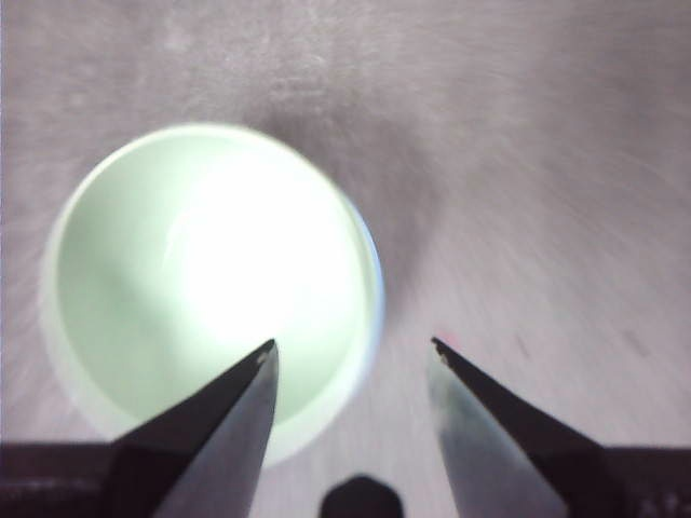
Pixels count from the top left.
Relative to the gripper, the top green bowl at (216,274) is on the left.
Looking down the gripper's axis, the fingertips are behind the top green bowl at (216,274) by 5.1 inches.
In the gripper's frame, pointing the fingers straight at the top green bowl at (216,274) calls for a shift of 2.9 inches to the left and 1.3 inches down.
